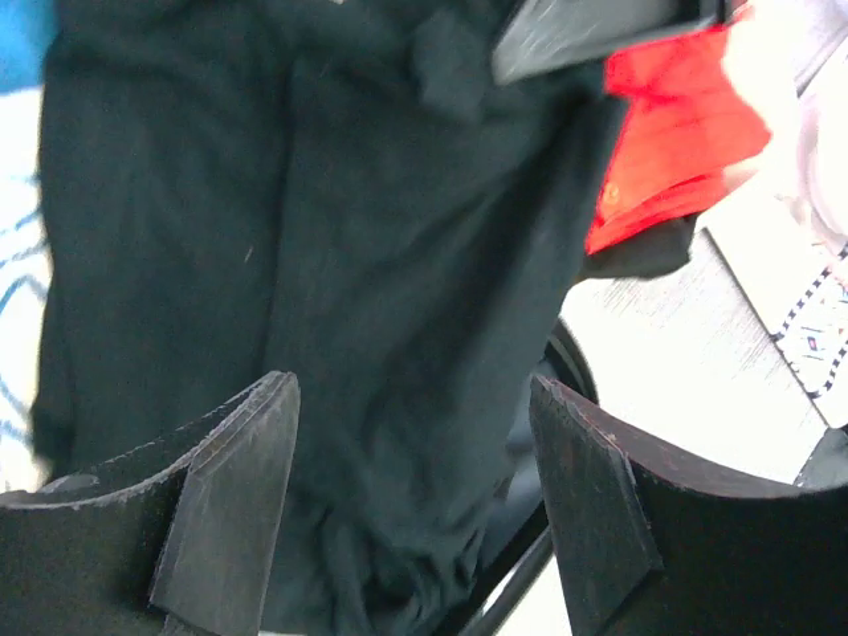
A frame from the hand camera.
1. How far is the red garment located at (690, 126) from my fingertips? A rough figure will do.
31cm.
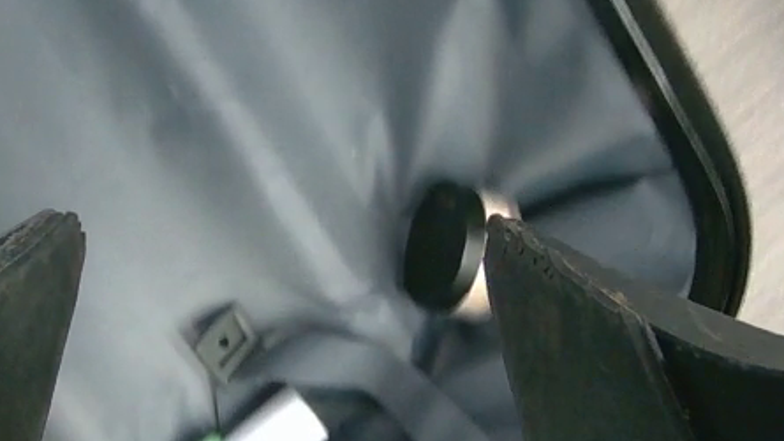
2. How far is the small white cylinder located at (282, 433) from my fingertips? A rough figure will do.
21cm.
